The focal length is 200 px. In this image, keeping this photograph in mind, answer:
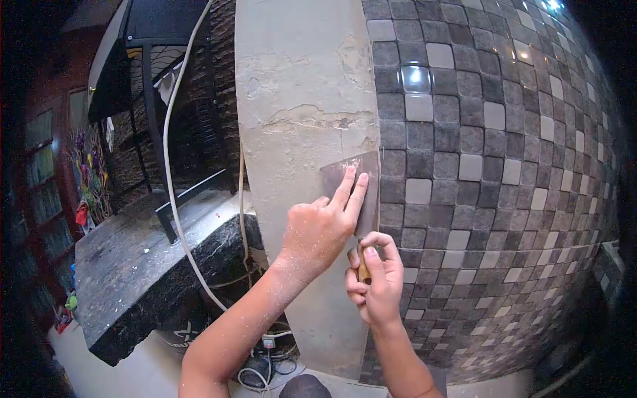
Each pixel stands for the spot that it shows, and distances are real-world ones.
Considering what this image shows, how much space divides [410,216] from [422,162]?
8.8 centimetres

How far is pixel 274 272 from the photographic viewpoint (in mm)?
232

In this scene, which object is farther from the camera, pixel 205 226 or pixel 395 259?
pixel 205 226

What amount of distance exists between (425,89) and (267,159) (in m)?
0.289

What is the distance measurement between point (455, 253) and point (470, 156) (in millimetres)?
167

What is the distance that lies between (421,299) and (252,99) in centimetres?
51.2

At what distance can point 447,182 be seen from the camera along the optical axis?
257mm

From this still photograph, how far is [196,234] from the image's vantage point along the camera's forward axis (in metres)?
0.379

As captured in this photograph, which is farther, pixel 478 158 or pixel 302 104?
pixel 302 104

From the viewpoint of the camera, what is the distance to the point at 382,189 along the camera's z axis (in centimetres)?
30.0

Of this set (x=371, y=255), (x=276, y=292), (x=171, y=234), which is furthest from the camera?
(x=171, y=234)

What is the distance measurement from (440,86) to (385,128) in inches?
4.21

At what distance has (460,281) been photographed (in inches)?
11.87

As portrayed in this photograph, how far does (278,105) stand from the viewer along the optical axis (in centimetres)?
31.5

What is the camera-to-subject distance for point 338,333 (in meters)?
0.502

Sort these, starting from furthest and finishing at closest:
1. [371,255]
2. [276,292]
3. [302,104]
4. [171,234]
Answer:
[171,234]
[302,104]
[371,255]
[276,292]

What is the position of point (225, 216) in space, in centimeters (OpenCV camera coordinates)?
(-22.1, 3.4, 44.2)

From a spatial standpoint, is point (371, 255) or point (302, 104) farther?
point (302, 104)

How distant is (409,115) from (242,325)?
0.352 m

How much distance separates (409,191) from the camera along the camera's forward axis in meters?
0.284

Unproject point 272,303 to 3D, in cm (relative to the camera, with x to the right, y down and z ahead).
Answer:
(-5.6, 12.2, 21.8)

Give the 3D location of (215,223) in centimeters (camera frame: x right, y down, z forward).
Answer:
(-23.4, 5.0, 41.5)

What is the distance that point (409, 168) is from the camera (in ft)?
0.893
